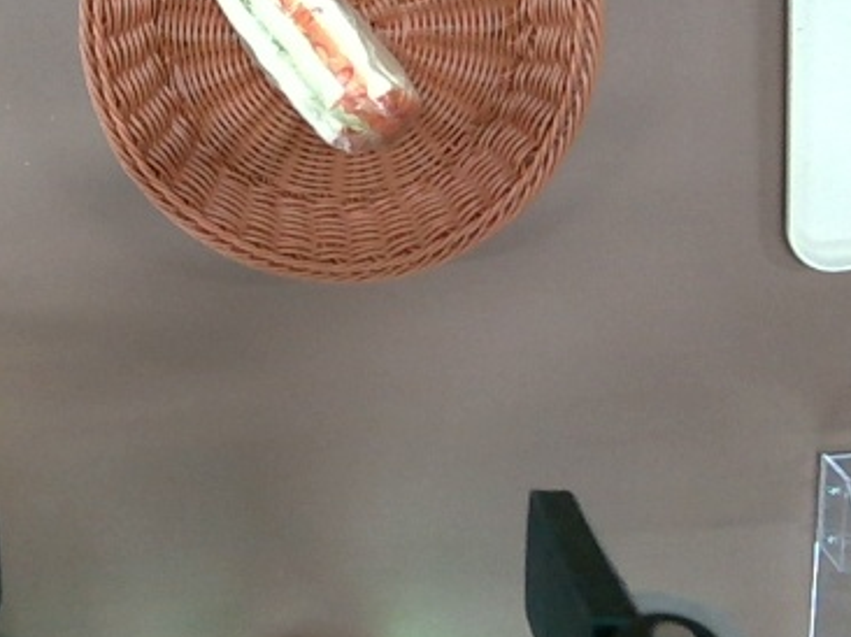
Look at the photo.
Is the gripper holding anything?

No, the gripper doesn't appear to be holding or touching anything.

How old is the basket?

The photo can't show how old the basket is.

What two moves in the plane normal to the approach direction would put the TCP in line with the round reddish-brown wicker basket located at (517,145)?

right 122 mm, up 30 mm

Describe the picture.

A wrapped sandwich lies in a round wicker basket on a grey-brown surface, with part of a white tray and a clear plastic object at the right and a dark gripper part at the bottom.

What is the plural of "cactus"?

The plural of "cactus" is "cacti" or "cactuses".

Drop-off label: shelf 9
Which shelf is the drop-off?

Shelf 9

